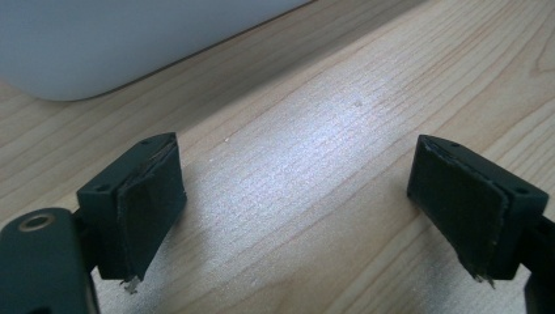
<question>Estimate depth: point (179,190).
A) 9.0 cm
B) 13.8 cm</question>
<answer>A</answer>
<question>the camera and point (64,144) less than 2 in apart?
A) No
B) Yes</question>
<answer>A</answer>
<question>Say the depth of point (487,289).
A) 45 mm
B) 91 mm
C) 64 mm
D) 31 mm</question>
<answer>B</answer>
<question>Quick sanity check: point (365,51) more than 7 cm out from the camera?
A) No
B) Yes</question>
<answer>B</answer>
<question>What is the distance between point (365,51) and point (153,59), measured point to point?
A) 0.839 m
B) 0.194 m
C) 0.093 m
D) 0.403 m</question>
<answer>C</answer>
